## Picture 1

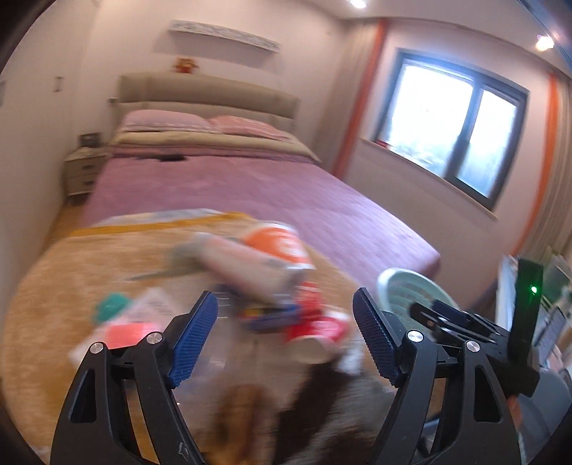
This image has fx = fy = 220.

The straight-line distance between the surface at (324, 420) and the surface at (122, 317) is 8.9 inches.
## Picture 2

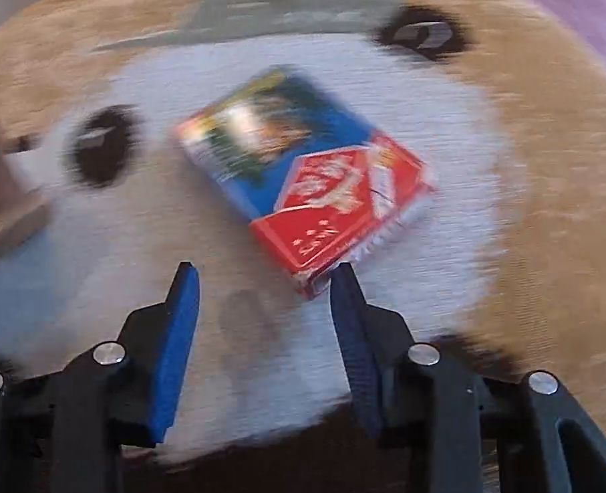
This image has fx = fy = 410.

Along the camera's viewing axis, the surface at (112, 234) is 6.2 inches out.
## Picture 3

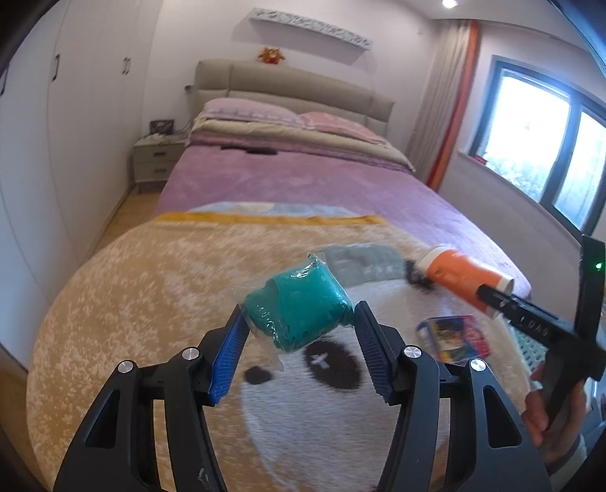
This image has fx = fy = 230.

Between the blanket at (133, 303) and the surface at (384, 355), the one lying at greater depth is the blanket at (133, 303).
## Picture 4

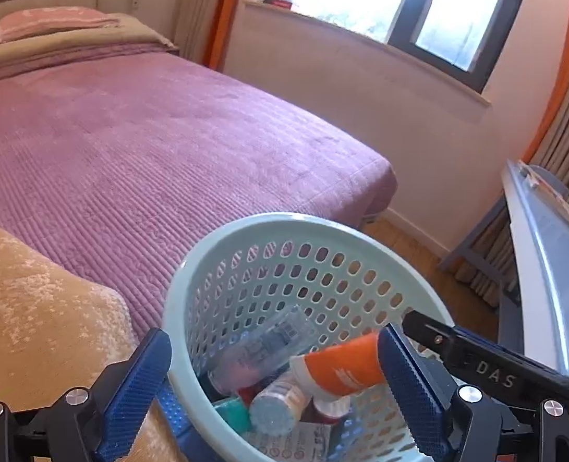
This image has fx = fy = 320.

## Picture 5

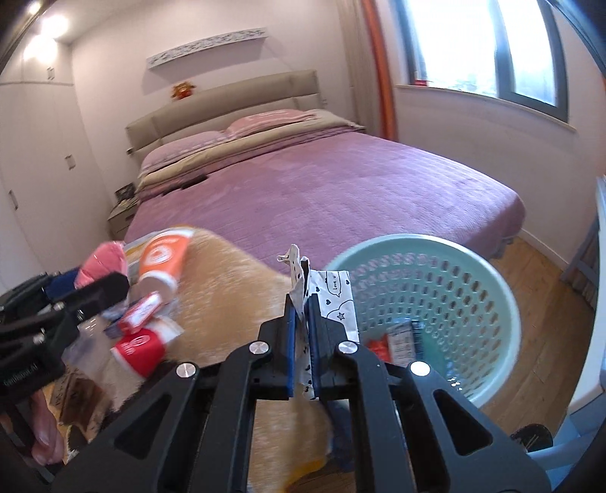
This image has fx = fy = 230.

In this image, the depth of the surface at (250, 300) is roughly 10.0 inches.
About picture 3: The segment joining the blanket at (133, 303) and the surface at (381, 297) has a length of 9.9 inches.
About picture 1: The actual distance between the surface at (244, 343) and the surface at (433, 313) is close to 8.0 inches.
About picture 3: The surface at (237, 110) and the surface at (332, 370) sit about 59.7 inches from each other.
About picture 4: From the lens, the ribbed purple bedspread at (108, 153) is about 23.8 inches away.
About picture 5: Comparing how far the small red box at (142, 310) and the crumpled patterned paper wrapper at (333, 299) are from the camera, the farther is the small red box.
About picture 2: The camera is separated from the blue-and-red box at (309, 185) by 5.4 inches.
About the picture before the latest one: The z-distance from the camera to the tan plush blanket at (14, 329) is 4.7 inches.
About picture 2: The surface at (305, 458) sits 4.4 inches from the camera.
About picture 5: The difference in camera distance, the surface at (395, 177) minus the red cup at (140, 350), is 28.0 inches.
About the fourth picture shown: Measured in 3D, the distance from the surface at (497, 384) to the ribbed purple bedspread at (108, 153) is 28.7 inches.
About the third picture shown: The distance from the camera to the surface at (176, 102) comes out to 60.1 inches.
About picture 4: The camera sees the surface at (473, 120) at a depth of 53.6 inches.
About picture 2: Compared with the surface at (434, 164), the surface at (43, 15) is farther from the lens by 4.3 inches.
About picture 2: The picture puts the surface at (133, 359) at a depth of 3.1 inches.
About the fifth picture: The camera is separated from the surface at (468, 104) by 44.5 inches.
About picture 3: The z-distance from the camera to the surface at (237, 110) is 48.6 inches.
